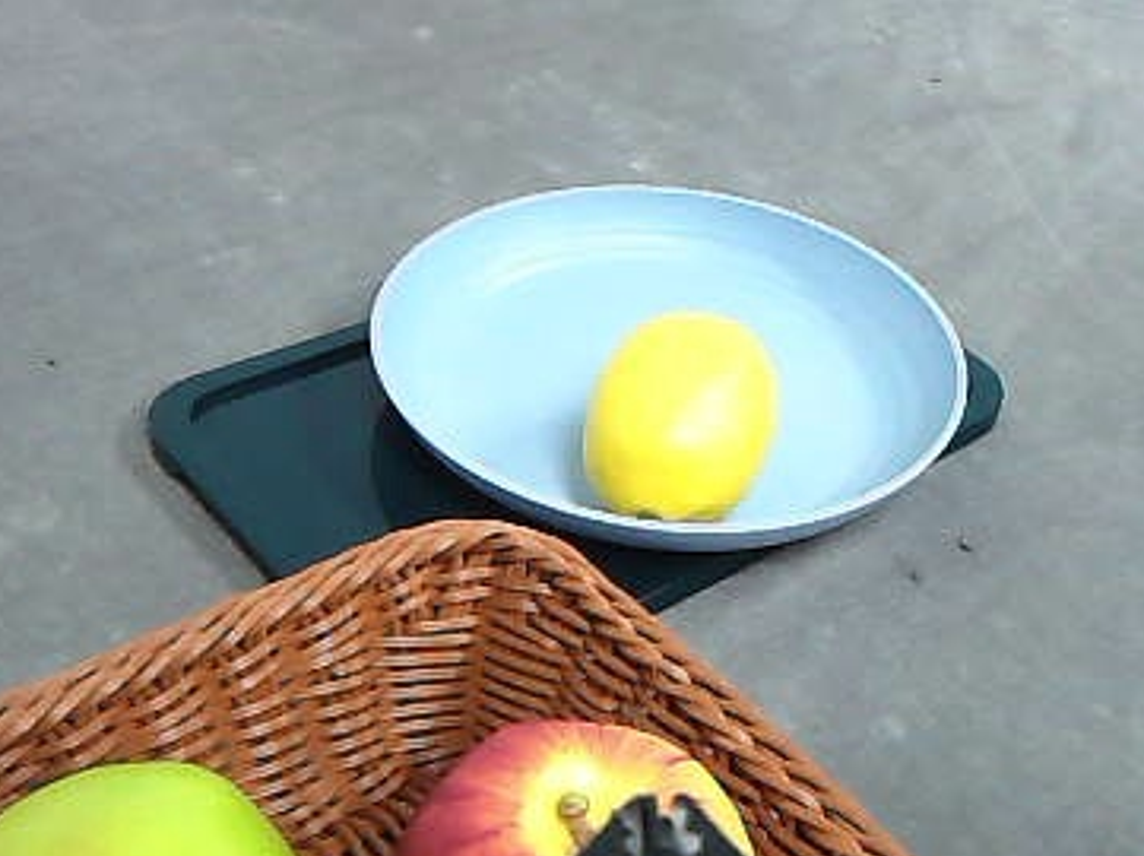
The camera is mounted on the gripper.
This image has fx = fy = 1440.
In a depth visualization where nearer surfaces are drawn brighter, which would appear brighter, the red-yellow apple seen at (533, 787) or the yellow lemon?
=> The red-yellow apple.
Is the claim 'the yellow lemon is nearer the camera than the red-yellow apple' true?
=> No.
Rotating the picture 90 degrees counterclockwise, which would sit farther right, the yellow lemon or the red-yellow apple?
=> The red-yellow apple.
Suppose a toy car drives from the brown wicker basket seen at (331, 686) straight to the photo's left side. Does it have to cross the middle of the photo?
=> No.
